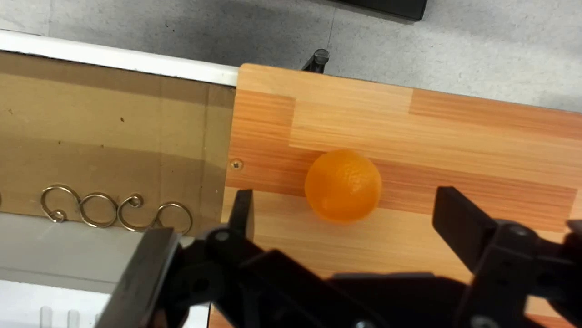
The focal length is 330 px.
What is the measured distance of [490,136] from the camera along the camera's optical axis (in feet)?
0.700

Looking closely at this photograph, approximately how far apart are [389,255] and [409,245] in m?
0.015

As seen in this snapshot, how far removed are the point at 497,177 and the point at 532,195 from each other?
0.027 meters

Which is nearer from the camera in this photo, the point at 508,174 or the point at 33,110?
the point at 508,174

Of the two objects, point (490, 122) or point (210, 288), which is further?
point (490, 122)

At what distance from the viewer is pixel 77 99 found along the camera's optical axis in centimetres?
29.7

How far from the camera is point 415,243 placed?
0.225 m

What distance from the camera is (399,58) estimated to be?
2.795 ft

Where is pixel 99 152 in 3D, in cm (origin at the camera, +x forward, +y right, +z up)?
(30.5, -17.6, 1.2)

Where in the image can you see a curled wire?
[119,210]

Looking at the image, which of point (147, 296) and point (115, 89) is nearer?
point (147, 296)

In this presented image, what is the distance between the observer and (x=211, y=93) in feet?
0.974

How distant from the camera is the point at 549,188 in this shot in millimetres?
219

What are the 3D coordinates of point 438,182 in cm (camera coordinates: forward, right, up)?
(21.8, 9.6, -1.1)

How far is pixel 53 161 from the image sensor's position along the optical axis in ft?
1.012

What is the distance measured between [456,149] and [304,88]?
105 millimetres

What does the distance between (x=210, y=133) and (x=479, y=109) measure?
0.215 meters

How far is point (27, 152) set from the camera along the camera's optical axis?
30.9cm
